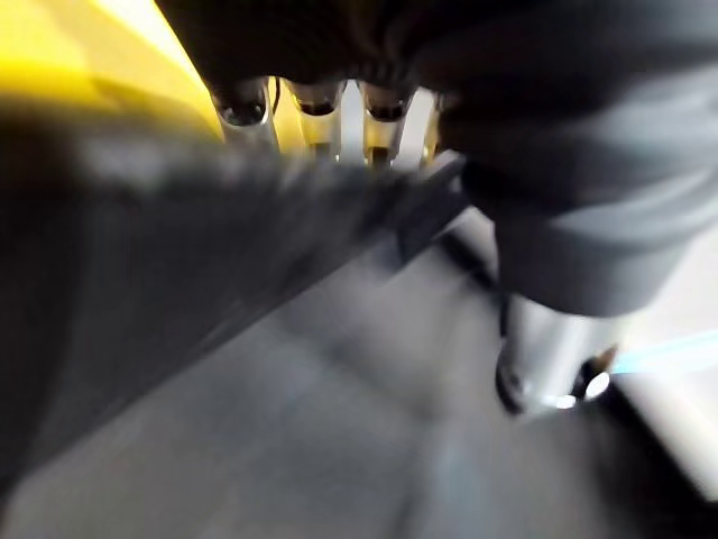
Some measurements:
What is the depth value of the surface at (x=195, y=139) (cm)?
Roughly 8.1 centimetres
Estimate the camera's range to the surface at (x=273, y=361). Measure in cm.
Roughly 14.7 centimetres
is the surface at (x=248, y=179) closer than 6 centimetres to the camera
No
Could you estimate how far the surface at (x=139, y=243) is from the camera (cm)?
Roughly 8.4 centimetres
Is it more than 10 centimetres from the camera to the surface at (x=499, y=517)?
Yes
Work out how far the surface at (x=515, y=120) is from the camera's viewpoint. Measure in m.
Roughly 0.044 metres
